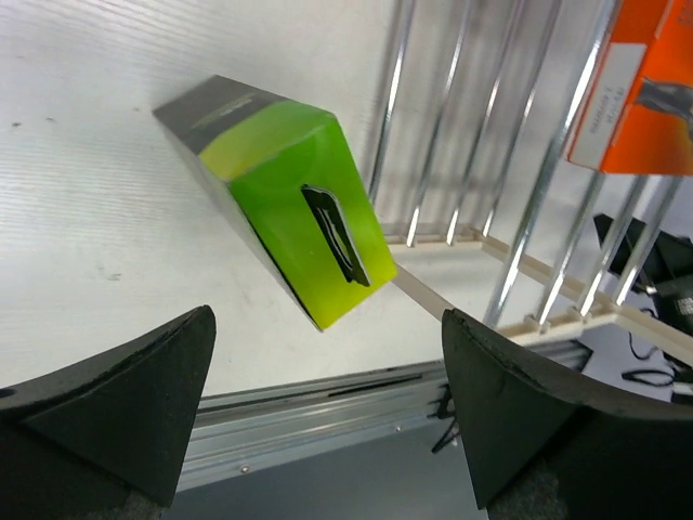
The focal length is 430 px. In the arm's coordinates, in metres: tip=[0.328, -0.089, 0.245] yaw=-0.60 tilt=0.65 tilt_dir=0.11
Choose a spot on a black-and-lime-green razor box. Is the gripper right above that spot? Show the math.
Black-and-lime-green razor box: pixel (271, 156)
Spot straight below the gripper: (276, 256)
Offset right in the image ~ 0.001 m
Offset up in the image ~ 0.044 m
Image right, in the arm's axes = (cos(yaw), sin(yaw)) = (cos(-0.60), sin(-0.60)) = (0.825, -0.565)
Image up, in the arm's axes = (-sin(yaw), cos(yaw)) = (0.565, 0.825)
Move = offset right * image right + offset up * image up = 0.001 * (0.825, -0.565) + 0.044 * (0.565, 0.825) = (0.026, 0.036) m
Target = tip + move = (0.328, -0.089) + (0.026, 0.036) = (0.354, -0.053) m
Length of the move = sqrt(0.026**2 + 0.036**2) = 0.044 m
Lined up (within 0.02 m)? 0.044 >= 0.02, so no
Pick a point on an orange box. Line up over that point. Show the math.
Orange box: pixel (636, 119)
Spot straight below the gripper: (276, 256)
Offset right in the image ~ 0.185 m
Offset up in the image ~ 0.052 m
Image right, in the arm's axes = (cos(yaw), sin(yaw)) = (cos(-0.60), sin(-0.60)) = (0.825, -0.565)
Image up, in the arm's axes = (-sin(yaw), cos(yaw)) = (0.565, 0.825)
Move = offset right * image right + offset up * image up = 0.185 * (0.825, -0.565) + 0.052 * (0.565, 0.825) = (0.182, -0.062) m
Target = tip + move = (0.328, -0.089) + (0.182, -0.062) = (0.510, -0.151) m
Length of the move = sqrt(0.182**2 + (-0.062)**2) = 0.192 m
Lined up before the move (within 0.02 m)? 0.192 >= 0.02, so no
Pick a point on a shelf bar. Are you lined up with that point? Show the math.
Shelf bar: pixel (403, 27)
Spot straight below the gripper: (276, 256)
Offset right in the image ~ 0.189 m
Offset up in the image ~ 0.098 m
Image right, in the arm's axes = (cos(yaw), sin(yaw)) = (cos(-0.60), sin(-0.60)) = (0.825, -0.565)
Image up, in the arm's axes = (-sin(yaw), cos(yaw)) = (0.565, 0.825)
Move = offset right * image right + offset up * image up = 0.189 * (0.825, -0.565) + 0.098 * (0.565, 0.825) = (0.211, -0.026) m
Target = tip + move = (0.328, -0.089) + (0.211, -0.026) = (0.539, -0.115) m
Length of the move = sqrt(0.211**2 + (-0.026)**2) = 0.213 m
Lined up (within 0.02 m)? 0.213 >= 0.02, so no
